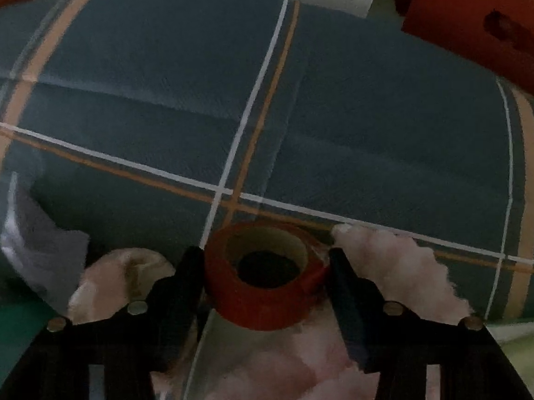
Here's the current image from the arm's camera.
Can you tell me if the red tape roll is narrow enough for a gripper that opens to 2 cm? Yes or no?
no
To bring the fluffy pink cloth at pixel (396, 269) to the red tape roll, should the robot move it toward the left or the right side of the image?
left
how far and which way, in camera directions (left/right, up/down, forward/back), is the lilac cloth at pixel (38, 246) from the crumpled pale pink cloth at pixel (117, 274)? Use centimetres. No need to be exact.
6 cm to the left, 1 cm up, 1 cm forward
